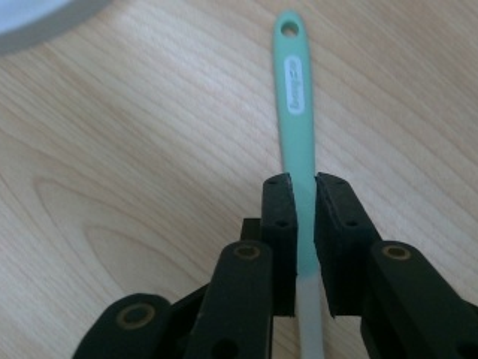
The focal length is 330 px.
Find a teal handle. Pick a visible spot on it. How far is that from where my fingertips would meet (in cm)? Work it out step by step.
Where the fingertips would meet: pixel (301, 198), depth ≈ 11.2 cm
Teal handle: pixel (293, 68), depth ≈ 13.4 cm
Forward = object depth - fingertip depth = 13.4 - 11.2 = 2.2 cm
Right of the fingertips ≈ -0.1 cm
Down from the fingertips ≈ -5.2 cm
Distance = √(forward² + right² + down²) = √(2.2² + (-0.1)² + (-5.2)²) = 5.6 cm
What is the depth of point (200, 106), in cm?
13.9
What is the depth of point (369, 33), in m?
0.14
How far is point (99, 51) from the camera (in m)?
0.14
